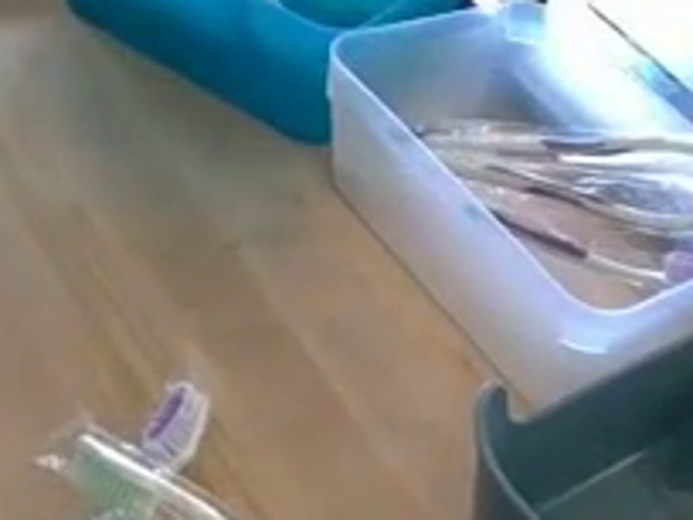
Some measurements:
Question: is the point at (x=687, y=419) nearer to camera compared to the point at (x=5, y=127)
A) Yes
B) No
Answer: A) Yes

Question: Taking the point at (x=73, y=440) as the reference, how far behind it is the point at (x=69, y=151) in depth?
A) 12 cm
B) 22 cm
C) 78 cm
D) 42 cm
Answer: A) 12 cm

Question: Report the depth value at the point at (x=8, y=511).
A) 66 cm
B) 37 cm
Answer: B) 37 cm

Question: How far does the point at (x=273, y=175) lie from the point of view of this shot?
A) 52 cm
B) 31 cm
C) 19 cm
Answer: A) 52 cm

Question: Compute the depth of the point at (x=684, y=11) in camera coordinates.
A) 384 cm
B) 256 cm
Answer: B) 256 cm

